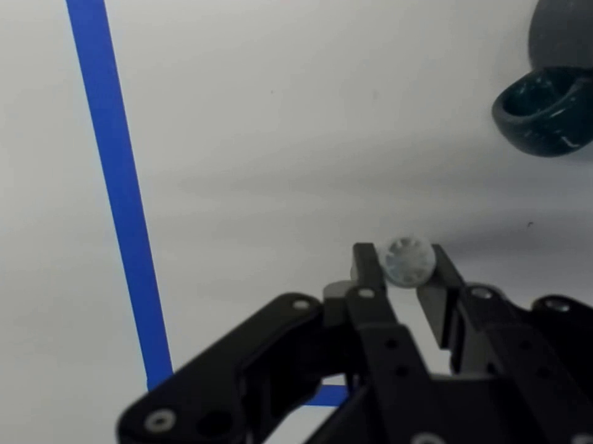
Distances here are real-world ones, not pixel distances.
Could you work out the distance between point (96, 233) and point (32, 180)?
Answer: Roughly 5.4 cm
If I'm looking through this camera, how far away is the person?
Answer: I don't see any person in this image.
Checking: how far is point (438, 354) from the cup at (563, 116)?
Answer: Roughly 20.3 cm
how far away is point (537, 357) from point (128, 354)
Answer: Roughly 34.7 cm
